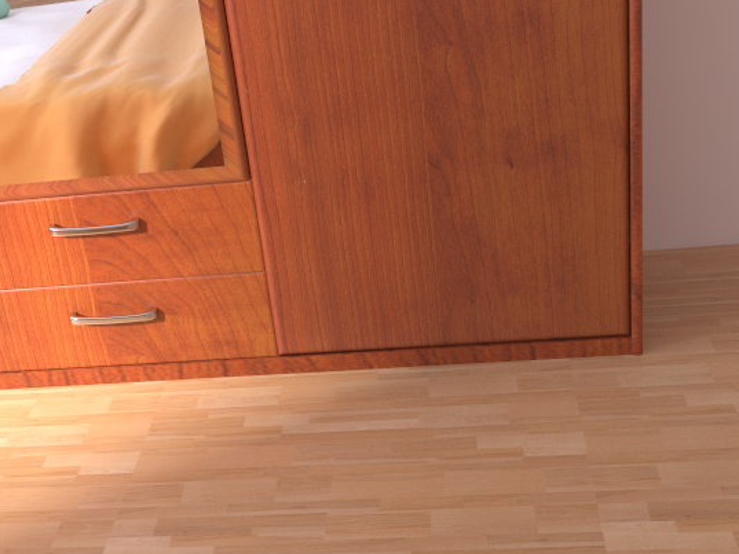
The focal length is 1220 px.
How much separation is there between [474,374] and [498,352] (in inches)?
2.7

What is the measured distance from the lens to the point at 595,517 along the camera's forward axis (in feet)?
6.53

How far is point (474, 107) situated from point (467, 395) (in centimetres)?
54

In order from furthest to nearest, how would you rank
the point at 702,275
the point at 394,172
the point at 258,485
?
the point at 702,275 → the point at 394,172 → the point at 258,485

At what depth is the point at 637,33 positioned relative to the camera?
2.15 meters

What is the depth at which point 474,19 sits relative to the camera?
7.06ft

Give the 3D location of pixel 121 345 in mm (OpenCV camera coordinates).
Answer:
(-512, 142, 2487)

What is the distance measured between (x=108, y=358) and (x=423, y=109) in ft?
2.76

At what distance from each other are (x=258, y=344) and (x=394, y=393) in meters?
0.30

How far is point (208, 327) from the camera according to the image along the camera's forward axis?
8.07 ft

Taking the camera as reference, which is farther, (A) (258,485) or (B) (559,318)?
(B) (559,318)

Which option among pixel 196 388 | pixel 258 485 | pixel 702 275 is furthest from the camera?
pixel 702 275

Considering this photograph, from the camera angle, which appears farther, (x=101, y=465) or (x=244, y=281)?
(x=244, y=281)

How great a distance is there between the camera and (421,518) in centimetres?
202

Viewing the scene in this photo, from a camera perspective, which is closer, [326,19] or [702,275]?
[326,19]

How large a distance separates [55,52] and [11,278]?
1.63ft

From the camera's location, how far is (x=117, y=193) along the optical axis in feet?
7.66

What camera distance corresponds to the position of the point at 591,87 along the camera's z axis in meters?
2.20

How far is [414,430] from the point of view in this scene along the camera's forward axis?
226cm

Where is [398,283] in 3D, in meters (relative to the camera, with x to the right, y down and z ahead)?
(0.05, 0.01, 2.39)

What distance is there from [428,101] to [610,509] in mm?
775

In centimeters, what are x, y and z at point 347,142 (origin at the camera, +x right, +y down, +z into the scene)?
(-4, -25, 226)

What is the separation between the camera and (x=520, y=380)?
2384 millimetres
